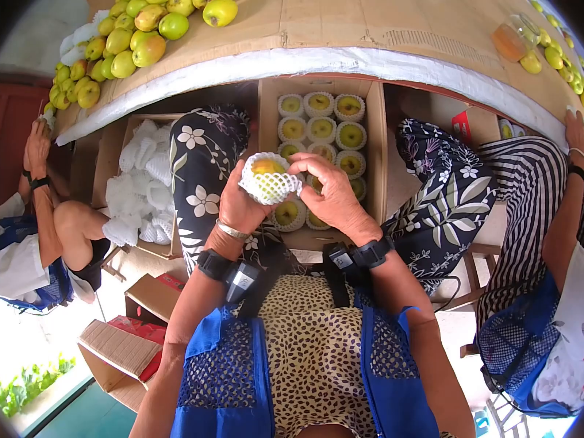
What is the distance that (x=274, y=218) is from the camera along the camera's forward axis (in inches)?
21.42

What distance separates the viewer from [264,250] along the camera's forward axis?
398 mm

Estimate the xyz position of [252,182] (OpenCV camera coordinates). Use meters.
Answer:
(-0.053, -0.049, 0.296)

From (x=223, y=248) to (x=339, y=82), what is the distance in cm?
47.2

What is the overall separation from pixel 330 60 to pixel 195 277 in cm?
36.4

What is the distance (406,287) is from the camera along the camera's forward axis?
0.275m

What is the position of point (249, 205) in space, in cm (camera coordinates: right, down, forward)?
(-6.4, -2.0, 33.4)

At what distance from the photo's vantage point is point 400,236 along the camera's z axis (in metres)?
0.331

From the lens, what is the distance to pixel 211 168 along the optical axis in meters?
0.312

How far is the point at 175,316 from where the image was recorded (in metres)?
0.273

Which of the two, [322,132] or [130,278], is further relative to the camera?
[130,278]

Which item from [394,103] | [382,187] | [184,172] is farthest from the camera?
[394,103]

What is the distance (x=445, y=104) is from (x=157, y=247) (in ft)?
3.402

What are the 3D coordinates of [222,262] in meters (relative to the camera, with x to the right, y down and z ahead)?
(-0.100, 0.062, 0.305)

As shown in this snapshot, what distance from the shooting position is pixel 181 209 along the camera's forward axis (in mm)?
316

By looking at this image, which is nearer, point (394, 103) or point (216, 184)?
point (216, 184)

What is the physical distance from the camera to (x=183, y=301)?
279 millimetres

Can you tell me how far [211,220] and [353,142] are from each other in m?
0.419

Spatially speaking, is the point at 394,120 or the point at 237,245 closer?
the point at 237,245

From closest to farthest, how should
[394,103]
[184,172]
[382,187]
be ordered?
[184,172], [382,187], [394,103]

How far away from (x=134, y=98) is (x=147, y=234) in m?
0.398

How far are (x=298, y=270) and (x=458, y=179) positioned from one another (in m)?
0.322

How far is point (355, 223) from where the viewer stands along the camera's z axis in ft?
0.953
